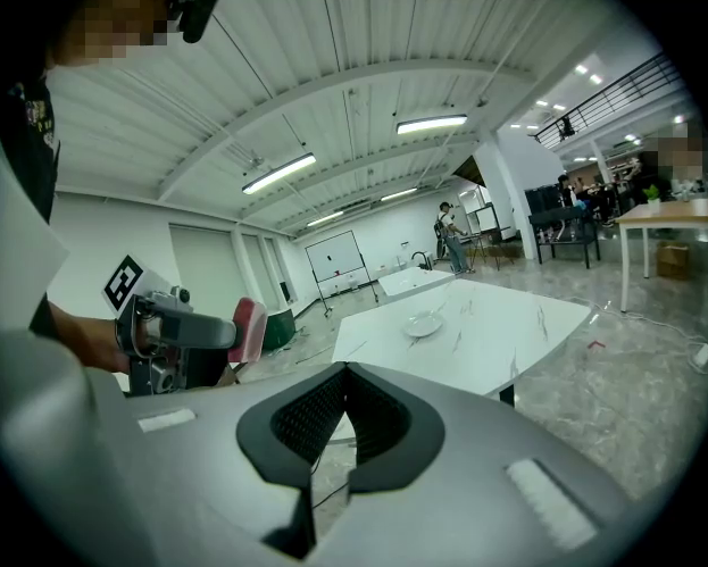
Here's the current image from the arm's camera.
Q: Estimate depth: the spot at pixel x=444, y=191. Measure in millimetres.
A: 4684 millimetres
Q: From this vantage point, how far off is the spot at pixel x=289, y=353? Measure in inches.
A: 101.0 inches
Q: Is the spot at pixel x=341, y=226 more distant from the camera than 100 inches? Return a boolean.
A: true
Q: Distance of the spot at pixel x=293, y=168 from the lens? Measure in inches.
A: 82.8 inches
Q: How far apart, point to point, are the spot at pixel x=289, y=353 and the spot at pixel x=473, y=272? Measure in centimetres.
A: 395.2 centimetres
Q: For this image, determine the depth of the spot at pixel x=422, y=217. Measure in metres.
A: 4.798 metres
